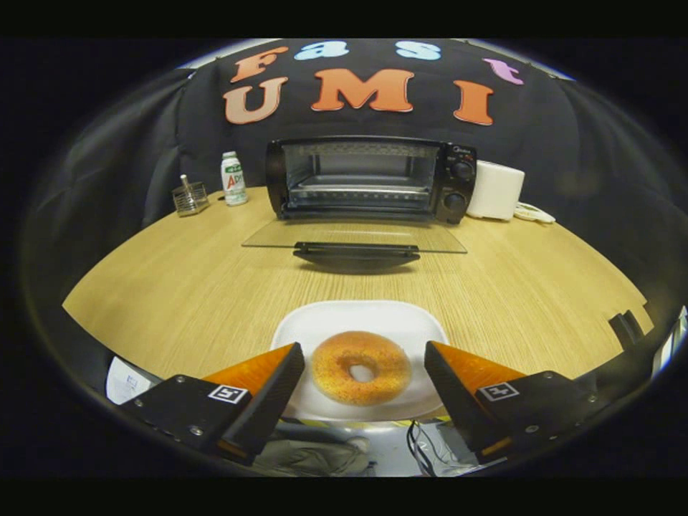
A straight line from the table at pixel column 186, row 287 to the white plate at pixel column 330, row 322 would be 22.9 cm long.
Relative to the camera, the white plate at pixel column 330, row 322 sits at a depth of 22.2 cm.
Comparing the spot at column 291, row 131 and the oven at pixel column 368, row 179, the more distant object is the spot at column 291, row 131.
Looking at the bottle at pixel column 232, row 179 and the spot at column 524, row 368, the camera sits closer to the spot at column 524, row 368.
